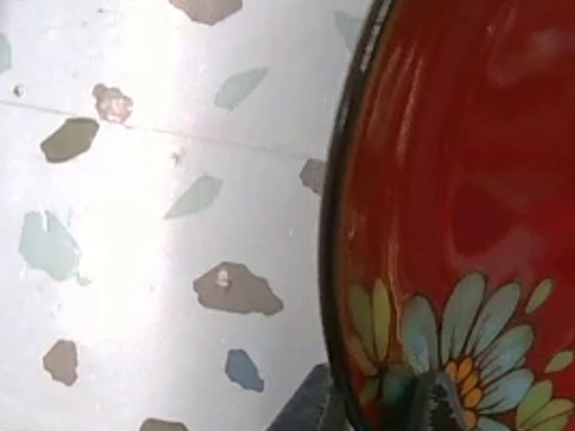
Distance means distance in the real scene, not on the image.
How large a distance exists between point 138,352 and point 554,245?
3.90 inches

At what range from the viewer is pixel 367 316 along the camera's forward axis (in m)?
0.128

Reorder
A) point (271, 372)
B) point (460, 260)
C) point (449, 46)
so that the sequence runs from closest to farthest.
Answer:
1. point (449, 46)
2. point (460, 260)
3. point (271, 372)

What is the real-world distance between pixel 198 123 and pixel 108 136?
2.1 centimetres

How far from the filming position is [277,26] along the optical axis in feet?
0.692

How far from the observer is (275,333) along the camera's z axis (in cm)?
20.1

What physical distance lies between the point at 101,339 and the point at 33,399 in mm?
20

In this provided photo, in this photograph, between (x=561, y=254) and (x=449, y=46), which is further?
(x=561, y=254)

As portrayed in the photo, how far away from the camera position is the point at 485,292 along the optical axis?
151mm

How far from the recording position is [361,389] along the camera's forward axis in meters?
0.129

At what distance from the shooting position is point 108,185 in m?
0.204

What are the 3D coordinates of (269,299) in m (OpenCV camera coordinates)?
(-0.004, 0.020, 0.203)

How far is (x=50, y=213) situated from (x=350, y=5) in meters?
0.088

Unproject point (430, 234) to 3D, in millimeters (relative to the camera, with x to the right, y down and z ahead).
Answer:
(24, 3, 137)

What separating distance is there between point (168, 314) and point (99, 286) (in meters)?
0.017

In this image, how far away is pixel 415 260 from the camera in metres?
0.136

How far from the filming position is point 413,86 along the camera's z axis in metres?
0.119

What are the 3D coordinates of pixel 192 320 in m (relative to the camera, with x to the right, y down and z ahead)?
(-0.022, 0.025, 0.201)

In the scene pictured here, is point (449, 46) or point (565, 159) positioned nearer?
point (449, 46)

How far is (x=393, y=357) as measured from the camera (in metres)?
0.136

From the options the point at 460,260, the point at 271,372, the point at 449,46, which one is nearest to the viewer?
the point at 449,46

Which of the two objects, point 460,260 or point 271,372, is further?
point 271,372
